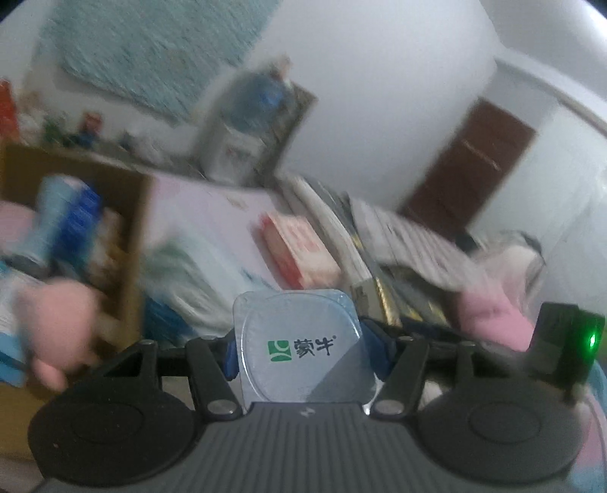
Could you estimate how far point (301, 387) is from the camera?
0.11 m

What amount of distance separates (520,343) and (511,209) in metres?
2.21

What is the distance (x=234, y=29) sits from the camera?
1.24 meters

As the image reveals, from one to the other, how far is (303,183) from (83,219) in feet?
1.91

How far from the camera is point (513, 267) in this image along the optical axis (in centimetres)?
117.9

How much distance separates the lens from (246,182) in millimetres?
1907

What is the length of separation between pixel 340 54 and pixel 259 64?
577 mm

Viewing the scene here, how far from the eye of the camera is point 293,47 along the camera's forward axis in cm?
144.1

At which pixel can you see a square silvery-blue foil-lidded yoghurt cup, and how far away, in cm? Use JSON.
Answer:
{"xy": [300, 349], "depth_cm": 11.6}

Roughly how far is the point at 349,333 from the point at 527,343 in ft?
2.18

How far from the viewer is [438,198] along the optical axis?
2.65m

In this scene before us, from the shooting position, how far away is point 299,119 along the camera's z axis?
1747 mm

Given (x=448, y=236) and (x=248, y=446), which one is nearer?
(x=248, y=446)

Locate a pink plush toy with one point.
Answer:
(57, 322)

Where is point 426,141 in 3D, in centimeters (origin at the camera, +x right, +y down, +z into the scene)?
(118.8, -117.4, 246.6)

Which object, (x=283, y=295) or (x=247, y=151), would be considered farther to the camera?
(x=247, y=151)

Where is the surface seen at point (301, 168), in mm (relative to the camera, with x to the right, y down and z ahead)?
(-37, -711, 2135)

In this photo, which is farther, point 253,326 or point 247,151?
point 247,151

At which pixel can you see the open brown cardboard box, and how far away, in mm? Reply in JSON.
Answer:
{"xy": [76, 212], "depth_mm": 254}

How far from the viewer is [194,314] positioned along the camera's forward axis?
0.834 feet
